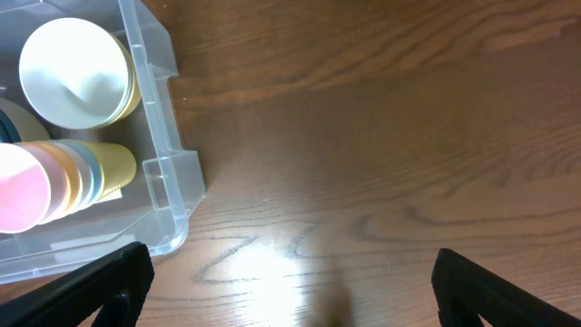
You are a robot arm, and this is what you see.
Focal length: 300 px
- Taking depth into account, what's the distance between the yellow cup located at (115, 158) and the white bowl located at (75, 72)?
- 11.3 cm.
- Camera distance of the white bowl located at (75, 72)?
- 34.5 cm.
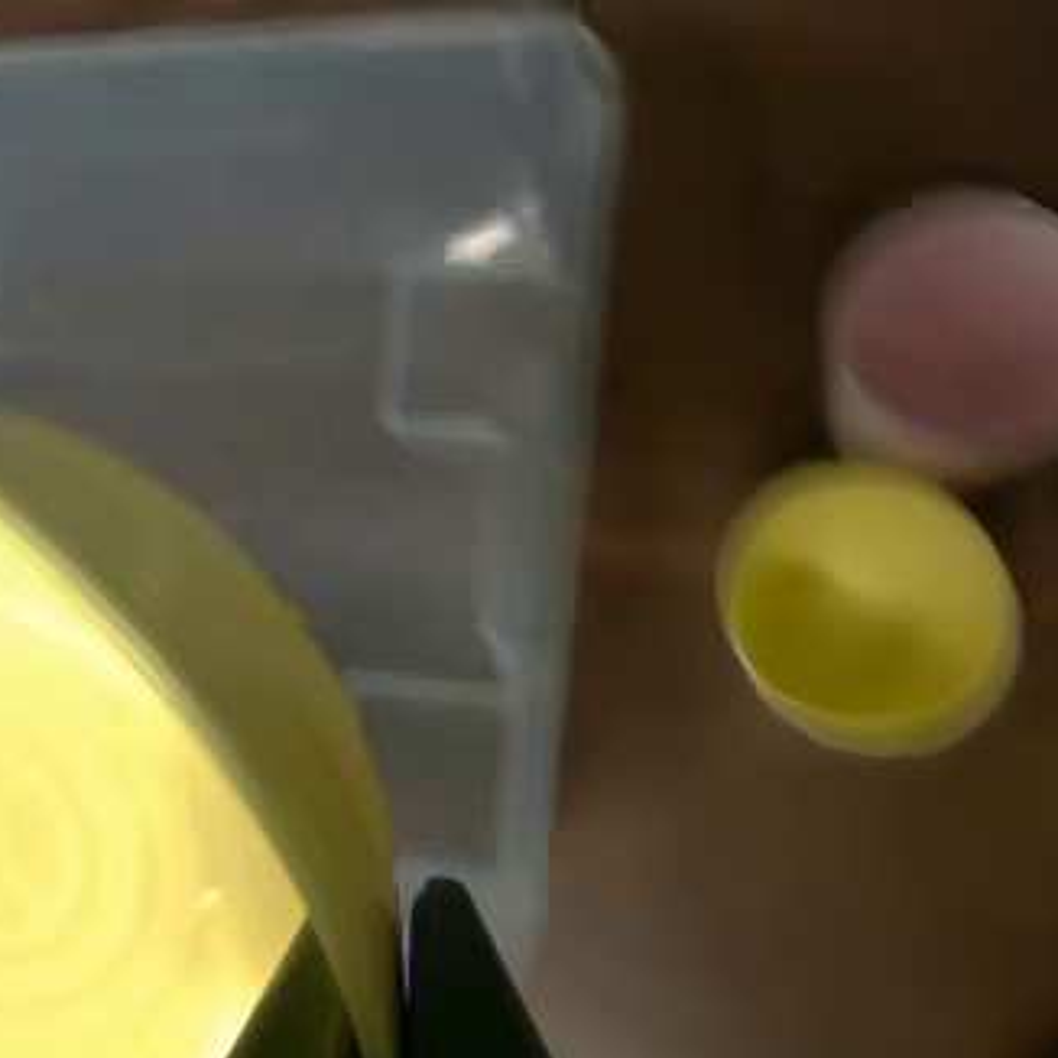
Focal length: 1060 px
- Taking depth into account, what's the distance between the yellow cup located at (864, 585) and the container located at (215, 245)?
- 28.8 cm.
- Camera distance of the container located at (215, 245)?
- 44.4 cm.
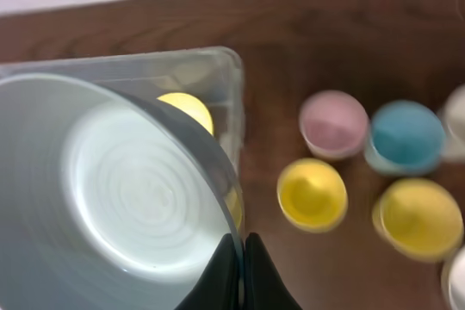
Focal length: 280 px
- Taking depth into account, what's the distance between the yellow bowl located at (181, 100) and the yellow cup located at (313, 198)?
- 22.5 cm.
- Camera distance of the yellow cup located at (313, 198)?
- 35.6 cm.
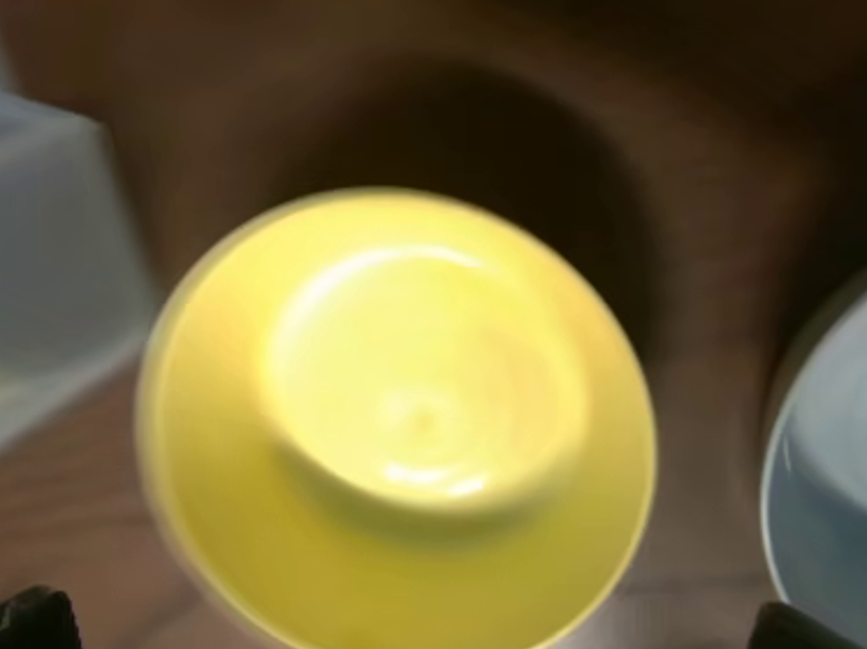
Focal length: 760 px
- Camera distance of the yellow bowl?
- 21.8 cm.
